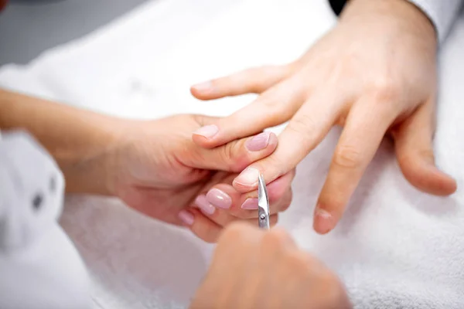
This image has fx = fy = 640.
> i need the depth for the cuticle scissors
I need it in m. No need to be exact. Digits only.
0.34
